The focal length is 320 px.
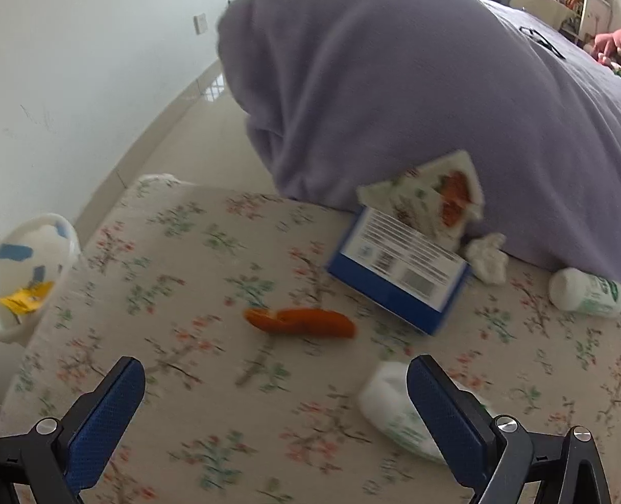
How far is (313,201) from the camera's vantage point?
11.52 inches

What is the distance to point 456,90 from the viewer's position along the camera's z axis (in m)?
0.194

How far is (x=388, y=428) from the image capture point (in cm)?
16.3

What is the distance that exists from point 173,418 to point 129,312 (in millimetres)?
98

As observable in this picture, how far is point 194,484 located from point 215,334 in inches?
4.39

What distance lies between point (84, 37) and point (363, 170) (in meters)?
0.805

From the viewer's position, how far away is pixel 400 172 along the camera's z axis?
23.3 cm

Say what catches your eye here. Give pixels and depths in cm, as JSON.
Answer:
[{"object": "orange scrap", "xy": [300, 321], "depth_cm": 20.9}, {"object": "purple blanket", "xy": [403, 94], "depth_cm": 21.0}, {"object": "torn printed packet", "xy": [434, 196], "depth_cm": 22.5}, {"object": "table", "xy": [184, 268], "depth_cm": 25.3}, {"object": "blue box", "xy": [398, 273], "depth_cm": 21.0}, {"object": "crumpled tissue", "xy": [487, 257], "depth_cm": 23.4}]

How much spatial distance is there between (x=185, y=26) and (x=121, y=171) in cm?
66.0

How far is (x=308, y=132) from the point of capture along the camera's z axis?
0.265 m

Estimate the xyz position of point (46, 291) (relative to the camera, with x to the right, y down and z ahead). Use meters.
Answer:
(-0.340, 0.046, 0.300)

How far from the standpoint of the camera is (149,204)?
0.974ft

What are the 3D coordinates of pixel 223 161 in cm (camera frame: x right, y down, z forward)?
(-24.4, -26.2, 85.8)

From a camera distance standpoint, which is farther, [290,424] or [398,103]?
[398,103]

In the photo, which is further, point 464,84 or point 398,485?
point 464,84

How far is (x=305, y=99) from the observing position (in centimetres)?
24.8

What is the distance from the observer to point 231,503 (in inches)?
5.82
